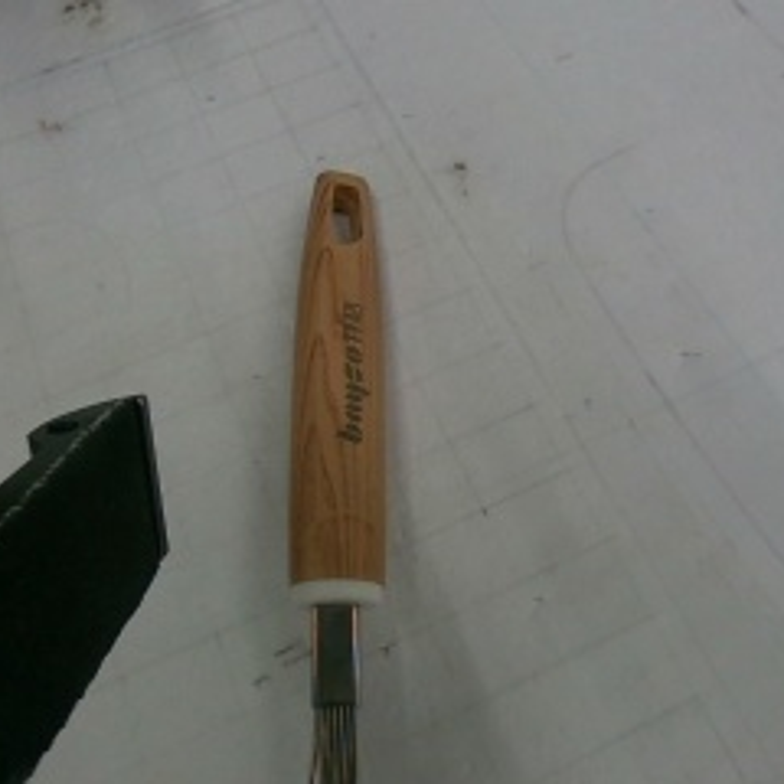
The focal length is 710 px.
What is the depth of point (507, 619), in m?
0.17
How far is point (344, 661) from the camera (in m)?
0.16
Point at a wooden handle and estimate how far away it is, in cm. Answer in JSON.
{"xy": [341, 364], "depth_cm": 17.4}
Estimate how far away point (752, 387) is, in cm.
18.7
